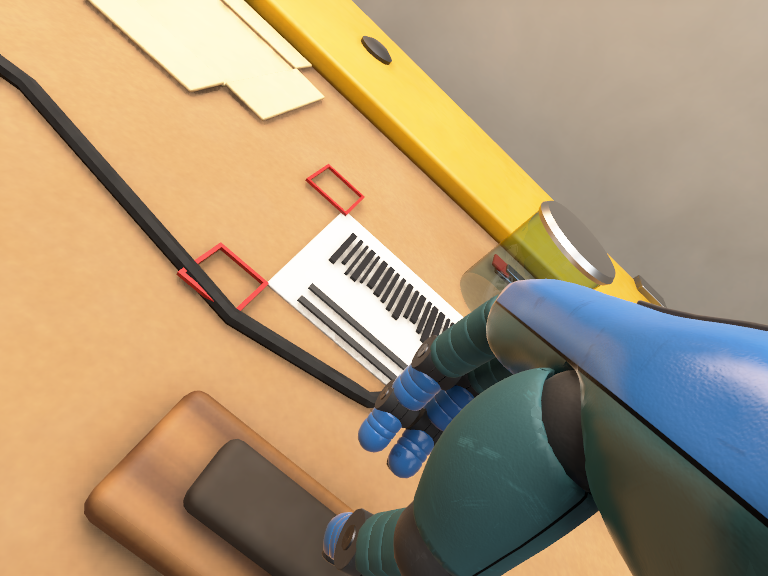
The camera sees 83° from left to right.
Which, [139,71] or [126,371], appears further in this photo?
[139,71]

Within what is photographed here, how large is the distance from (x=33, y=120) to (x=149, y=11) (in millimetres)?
220

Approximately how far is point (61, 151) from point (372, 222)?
269 millimetres

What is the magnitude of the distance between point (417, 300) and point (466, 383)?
0.819 ft

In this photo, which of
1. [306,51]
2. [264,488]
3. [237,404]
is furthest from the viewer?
[306,51]

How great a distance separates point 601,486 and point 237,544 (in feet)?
0.560

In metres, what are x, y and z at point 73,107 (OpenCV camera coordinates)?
(-0.218, -0.127, 0.303)

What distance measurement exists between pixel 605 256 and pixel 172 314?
413 mm

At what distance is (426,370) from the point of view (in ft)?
0.536

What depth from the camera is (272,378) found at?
0.276m

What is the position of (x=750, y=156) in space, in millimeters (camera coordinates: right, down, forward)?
(887, -318, 1046)

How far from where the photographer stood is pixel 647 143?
1098 millimetres

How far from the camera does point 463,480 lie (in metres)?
0.084

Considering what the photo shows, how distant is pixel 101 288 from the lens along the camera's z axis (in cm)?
24.2

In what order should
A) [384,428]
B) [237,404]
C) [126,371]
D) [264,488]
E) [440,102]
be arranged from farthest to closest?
[440,102] > [237,404] > [126,371] > [264,488] > [384,428]

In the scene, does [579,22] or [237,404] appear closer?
[237,404]

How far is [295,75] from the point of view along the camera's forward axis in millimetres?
535

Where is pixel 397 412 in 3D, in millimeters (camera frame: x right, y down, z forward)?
(5, 49, 172)

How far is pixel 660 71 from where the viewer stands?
1.016 m

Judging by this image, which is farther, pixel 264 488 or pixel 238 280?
pixel 238 280

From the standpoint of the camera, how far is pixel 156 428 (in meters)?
0.201

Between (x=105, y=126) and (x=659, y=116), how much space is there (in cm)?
119.4

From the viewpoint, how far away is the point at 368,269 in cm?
39.6
